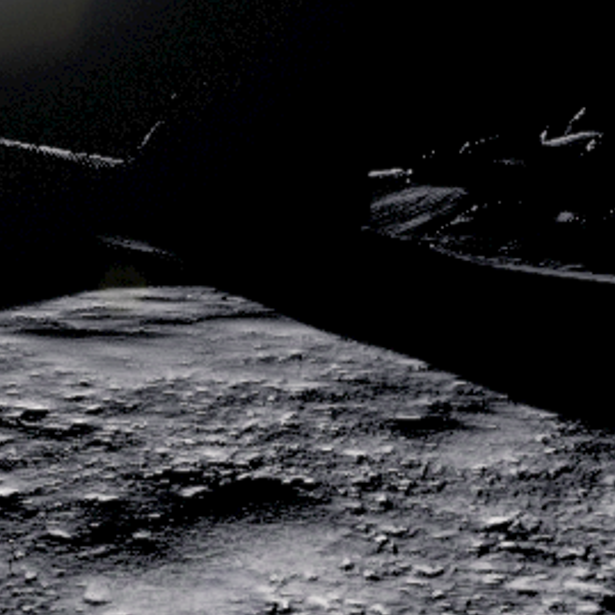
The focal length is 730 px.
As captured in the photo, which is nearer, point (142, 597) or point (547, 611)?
point (142, 597)

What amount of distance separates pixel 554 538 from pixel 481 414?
4.71 feet

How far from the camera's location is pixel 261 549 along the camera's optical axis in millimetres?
2251

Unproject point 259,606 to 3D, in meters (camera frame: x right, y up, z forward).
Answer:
(-0.13, -0.83, 1.92)

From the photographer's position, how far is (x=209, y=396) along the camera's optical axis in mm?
3899

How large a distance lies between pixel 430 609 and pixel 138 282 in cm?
681

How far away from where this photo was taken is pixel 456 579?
2202mm

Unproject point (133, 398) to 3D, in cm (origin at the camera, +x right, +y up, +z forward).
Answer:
(-93, -50, 374)

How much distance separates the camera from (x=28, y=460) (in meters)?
2.77

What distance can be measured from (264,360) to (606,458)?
2139mm

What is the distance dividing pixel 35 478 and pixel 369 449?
1.47 m

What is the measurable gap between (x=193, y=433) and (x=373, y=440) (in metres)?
0.83

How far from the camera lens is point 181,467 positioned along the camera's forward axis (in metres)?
2.87

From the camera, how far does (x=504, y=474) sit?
314 cm

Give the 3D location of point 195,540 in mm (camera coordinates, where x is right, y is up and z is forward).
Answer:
(-365, -762, 2260)

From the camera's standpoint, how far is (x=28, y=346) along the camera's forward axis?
4770mm

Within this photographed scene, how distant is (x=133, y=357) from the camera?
15.2 ft

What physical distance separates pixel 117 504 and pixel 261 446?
0.87m

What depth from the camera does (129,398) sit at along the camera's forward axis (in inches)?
147
